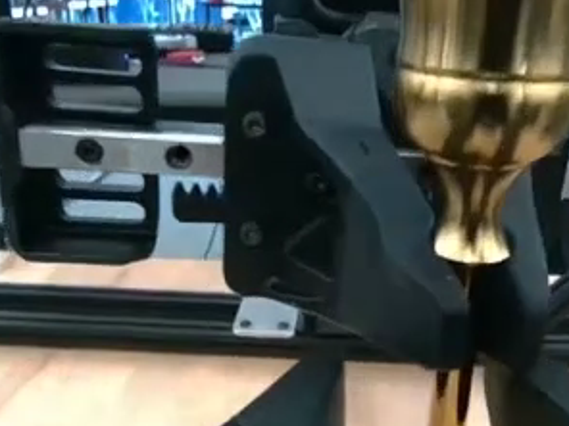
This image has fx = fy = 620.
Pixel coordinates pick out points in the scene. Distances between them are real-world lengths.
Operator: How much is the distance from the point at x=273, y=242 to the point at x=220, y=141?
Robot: 3cm
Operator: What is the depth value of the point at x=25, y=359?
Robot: 51cm
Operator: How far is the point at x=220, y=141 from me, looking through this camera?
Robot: 15cm
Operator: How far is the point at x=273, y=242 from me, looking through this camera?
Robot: 14cm
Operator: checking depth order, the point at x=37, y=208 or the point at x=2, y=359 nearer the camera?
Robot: The point at x=37, y=208
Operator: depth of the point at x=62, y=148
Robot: 15cm
